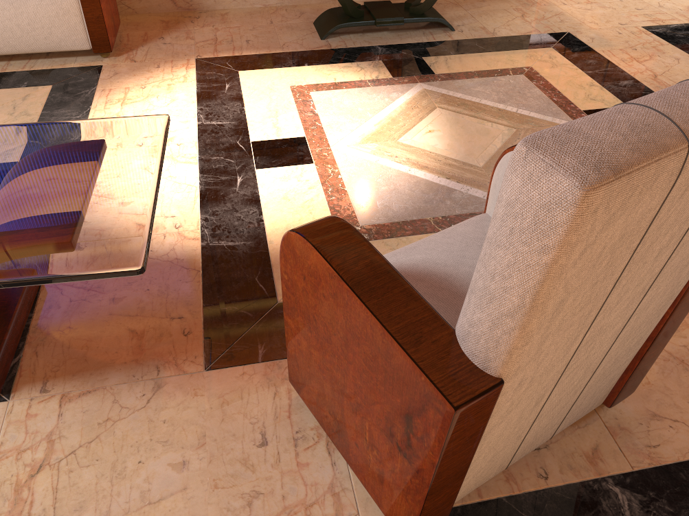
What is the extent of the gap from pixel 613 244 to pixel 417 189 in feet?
5.20

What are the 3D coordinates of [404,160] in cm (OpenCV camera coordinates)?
(25, -41, 255)

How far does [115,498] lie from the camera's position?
4.58 ft

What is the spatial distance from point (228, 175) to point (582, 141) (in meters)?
1.90

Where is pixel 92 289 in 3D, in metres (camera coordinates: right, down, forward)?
(-0.80, 0.10, 1.93)

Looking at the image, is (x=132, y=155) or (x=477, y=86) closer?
(x=132, y=155)

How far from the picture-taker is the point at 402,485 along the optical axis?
1171 mm

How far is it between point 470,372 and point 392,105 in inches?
86.9

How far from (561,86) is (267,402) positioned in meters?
2.40

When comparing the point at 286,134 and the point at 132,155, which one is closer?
the point at 132,155

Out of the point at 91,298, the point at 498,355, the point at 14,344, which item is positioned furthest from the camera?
the point at 91,298

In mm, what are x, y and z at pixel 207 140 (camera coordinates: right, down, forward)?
(-605, -522, 2676)

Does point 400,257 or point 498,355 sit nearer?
point 498,355

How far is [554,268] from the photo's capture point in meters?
0.77

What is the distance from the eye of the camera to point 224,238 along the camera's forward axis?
2134mm

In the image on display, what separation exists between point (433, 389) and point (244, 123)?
6.96 feet

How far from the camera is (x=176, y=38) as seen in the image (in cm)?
365

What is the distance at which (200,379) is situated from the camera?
5.44 ft

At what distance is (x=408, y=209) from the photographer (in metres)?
2.27

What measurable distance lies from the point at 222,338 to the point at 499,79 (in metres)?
2.19

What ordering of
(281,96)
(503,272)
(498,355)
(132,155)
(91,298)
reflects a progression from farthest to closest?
(281,96)
(91,298)
(132,155)
(498,355)
(503,272)

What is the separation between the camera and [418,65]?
3.34 meters

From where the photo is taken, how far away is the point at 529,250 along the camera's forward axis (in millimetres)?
769
